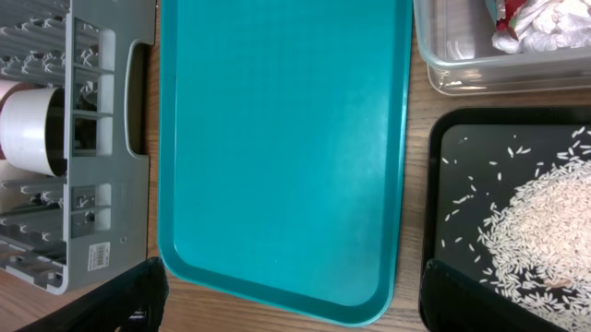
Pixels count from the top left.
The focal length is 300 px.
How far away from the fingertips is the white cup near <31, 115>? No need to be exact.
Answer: Around 0.41m to the white cup near <31, 115>.
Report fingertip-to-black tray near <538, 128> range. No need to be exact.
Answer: The black tray near <538, 128> is 0.25m away.
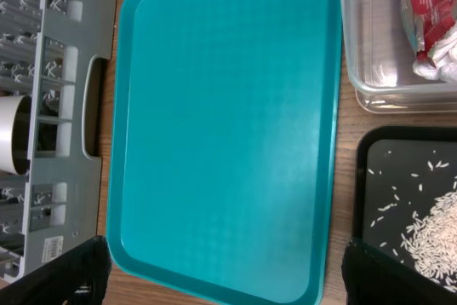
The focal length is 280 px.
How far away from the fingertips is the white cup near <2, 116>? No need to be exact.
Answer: Around 0.40m to the white cup near <2, 116>.
